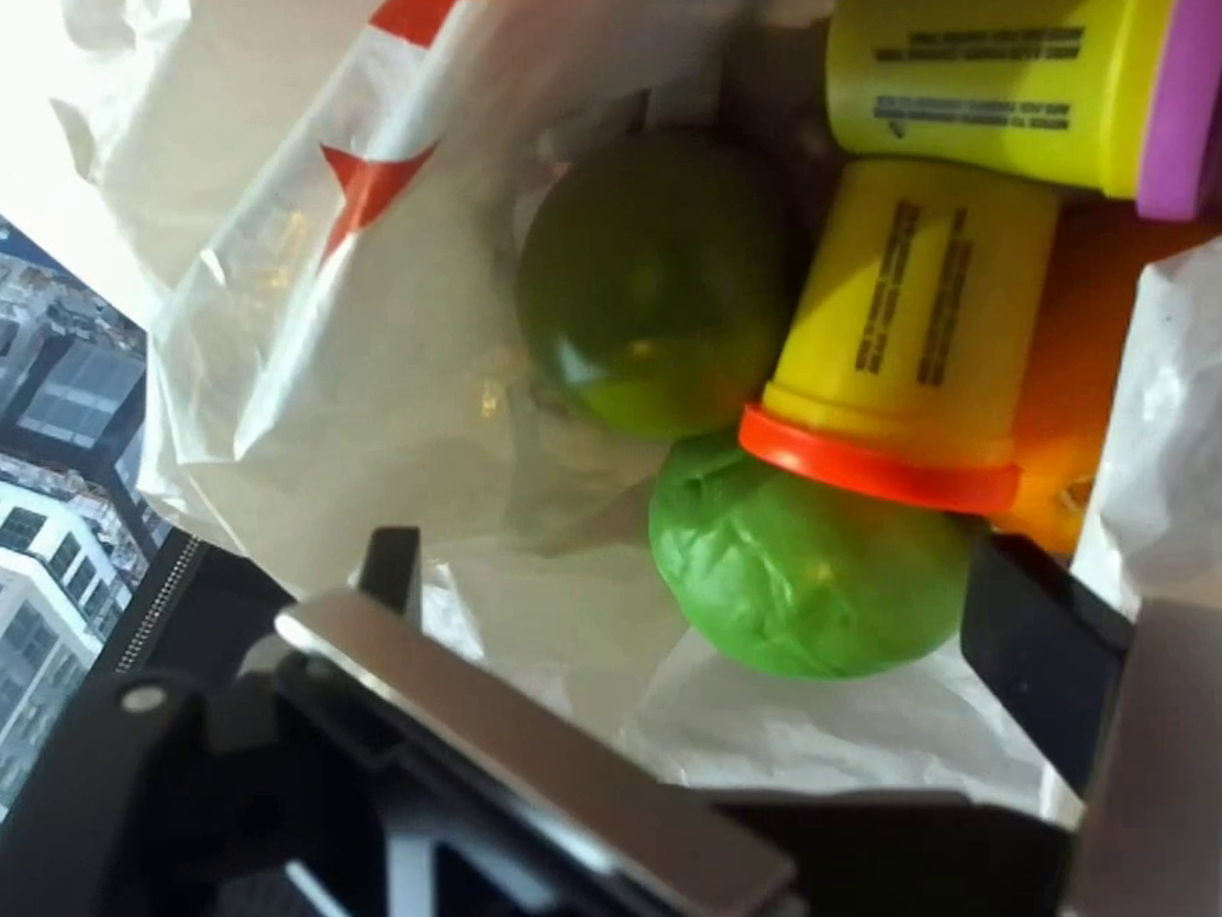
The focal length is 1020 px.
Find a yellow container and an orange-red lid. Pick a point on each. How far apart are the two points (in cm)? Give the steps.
Yellow container: at (880, 419), depth: about 17.7 cm
Orange-red lid: at (948, 489), depth: about 17.7 cm
Offset in the image plane: about 1.7 cm
Depth offset = 17.7 - 17.7 = 0.0 cm
Distance = sqrt(offset in the image plane^2 + depth offset^2) = sqrt(1.7^2 + 0.0^2) = 1.7 cm
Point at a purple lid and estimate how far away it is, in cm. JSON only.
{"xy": [1206, 33], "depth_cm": 13.2}
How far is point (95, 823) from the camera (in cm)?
8.4
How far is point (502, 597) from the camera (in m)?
0.293
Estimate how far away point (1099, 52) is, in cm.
14.1
